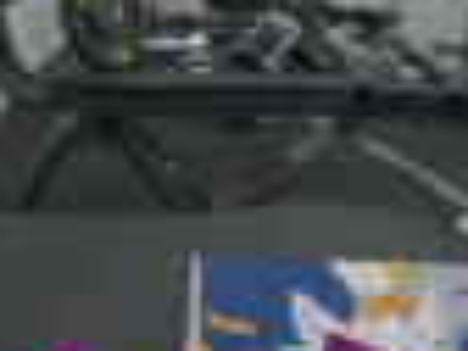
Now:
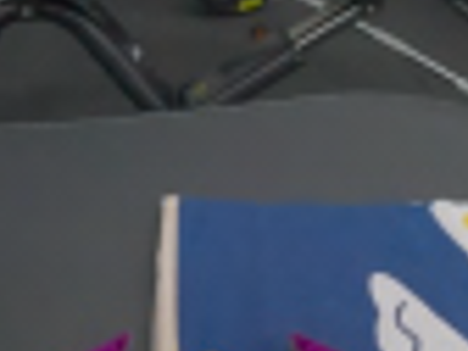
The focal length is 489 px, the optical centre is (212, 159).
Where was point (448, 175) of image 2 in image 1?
[350, 247]
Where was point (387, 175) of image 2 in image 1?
[312, 247]
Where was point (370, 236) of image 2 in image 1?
[294, 275]
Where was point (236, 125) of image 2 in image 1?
[232, 221]
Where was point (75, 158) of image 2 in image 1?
[146, 236]
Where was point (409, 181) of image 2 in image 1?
[325, 250]
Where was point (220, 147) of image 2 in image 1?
[222, 232]
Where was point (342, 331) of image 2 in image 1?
[270, 311]
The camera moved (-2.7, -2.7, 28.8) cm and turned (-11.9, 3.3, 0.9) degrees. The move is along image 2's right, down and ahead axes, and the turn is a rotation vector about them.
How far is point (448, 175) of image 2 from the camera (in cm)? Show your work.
In image 1: (350, 247)
Lens distortion: too large to triangulate
Estimated depth ≈ 31.5 cm
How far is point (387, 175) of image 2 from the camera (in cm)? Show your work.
In image 1: (312, 247)
Lens distortion: too large to triangulate
Estimated depth ≈ 31.1 cm
